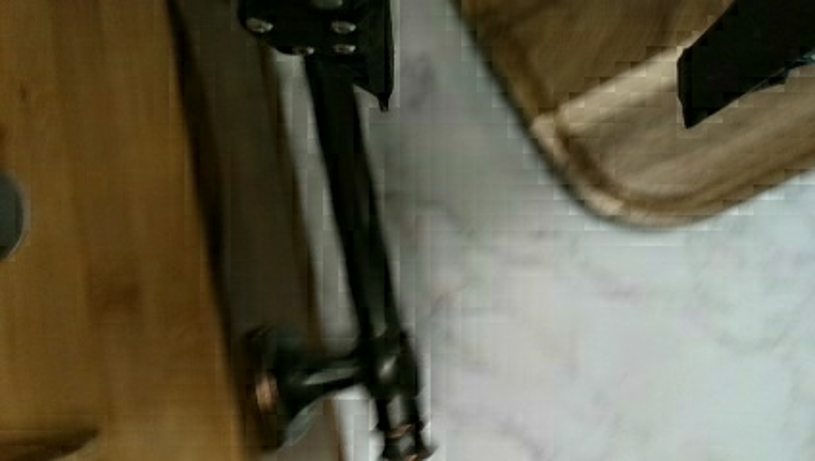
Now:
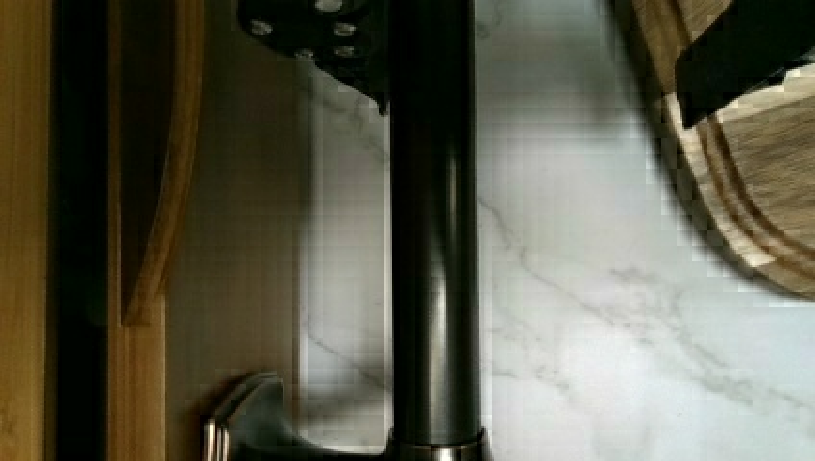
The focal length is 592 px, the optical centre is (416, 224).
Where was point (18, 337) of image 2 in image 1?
[198, 291]
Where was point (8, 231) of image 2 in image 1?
[186, 244]
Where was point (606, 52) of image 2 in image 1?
[499, 95]
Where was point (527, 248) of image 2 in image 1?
[472, 230]
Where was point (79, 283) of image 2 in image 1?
[220, 265]
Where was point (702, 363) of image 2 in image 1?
[599, 283]
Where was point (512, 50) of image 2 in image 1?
[439, 105]
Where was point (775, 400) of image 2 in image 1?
[652, 298]
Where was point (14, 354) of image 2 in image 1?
[197, 300]
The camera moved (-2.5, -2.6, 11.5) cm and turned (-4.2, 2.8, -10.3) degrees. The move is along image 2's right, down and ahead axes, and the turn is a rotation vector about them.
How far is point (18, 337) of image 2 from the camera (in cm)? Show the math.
In image 1: (198, 291)
Lens distortion: small
With the camera's turn undone = (198, 291) rotated by (4.2, -2.8, 10.3) degrees = (161, 205)
Shift in x = 161 − 18 = 143 px
Pixels from centre = 161 − 416 = -255 px
Depth = (focal length × move right − pixels from centre × move ahead) / shift = (592 × (-2.5) − (-255) × 11.5) / 143 = (-1480 − (-2932.5)) / 143 = 1452.5 / 143 = 10.2 cm
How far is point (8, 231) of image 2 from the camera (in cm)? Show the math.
In image 1: (186, 244)
Lens distortion: small
With the camera's turn undone = (186, 244) rotated by (4.2, -2.8, 10.3) degrees = (156, 156)
Shift in x = 156 − 8 = 148 px
Pixels from centre = 156 − 416 = -260 px
Depth = (focal length × move right − pixels from centre × move ahead) / shift = (592 × (-2.5) − (-260) × 11.5) / 148 = (-1480 − (-2990)) / 148 = 1510 / 148 = 10.2 cm
